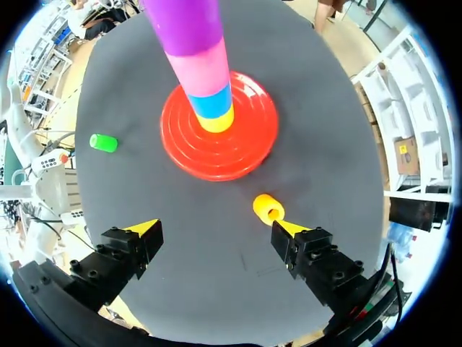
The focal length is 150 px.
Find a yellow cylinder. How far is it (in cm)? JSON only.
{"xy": [268, 209], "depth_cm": 15.9}
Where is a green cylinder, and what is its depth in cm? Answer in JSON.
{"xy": [102, 142], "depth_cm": 19.6}
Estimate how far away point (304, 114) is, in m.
0.208
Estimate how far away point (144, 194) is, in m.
0.224
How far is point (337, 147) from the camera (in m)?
0.200
